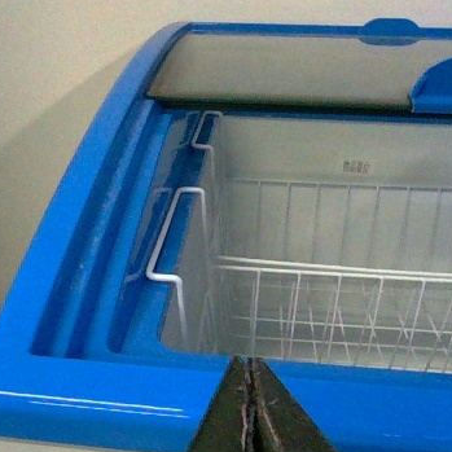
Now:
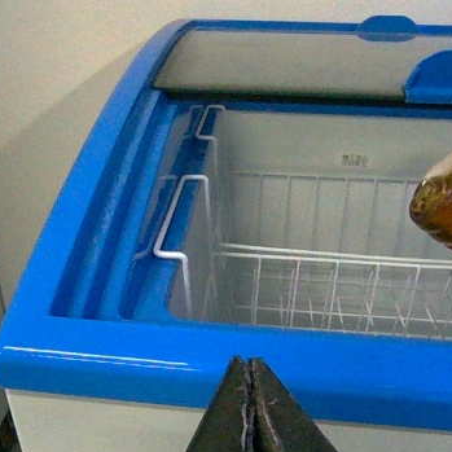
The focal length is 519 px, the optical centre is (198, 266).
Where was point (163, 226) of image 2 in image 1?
[157, 243]
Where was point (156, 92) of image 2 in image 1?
[149, 101]
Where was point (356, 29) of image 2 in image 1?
[358, 32]
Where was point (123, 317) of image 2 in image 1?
[112, 352]
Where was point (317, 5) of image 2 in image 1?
[318, 8]
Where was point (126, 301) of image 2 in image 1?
[115, 332]
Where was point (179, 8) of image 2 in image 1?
[175, 10]
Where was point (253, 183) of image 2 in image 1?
[251, 190]
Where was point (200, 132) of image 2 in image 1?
[196, 141]
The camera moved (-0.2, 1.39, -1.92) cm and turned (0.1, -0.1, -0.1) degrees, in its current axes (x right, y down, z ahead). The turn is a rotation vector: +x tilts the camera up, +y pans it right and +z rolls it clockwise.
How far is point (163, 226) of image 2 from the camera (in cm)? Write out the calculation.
Same point in image 1: (157, 243)
Lens distortion: small
With the camera's turn undone = (157, 243) rotated by (-0.1, 0.1, 0.1) degrees = (158, 244)
Disparity in y = 244 - 226 = 18 px
Pixels from centre = 244 - 266 = -22 px
Depth = (focal length * move down - pixels from centre * move ahead) / disparity = (519 * 1.39 - (-22) * (-1.92)) / 18 = (721.41 - 42.24) / 18 = 679.17 / 18 = 37.7 cm
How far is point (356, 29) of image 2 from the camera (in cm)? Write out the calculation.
Same point in image 1: (358, 32)
Lens distortion: small
With the camera's turn undone = (358, 32) rotated by (-0.1, 0.1, 0.1) degrees = (359, 33)
Disparity in y = 33 - 29 = 4 px, too small to triangulate
Depth by eye ~ 64.9 cm
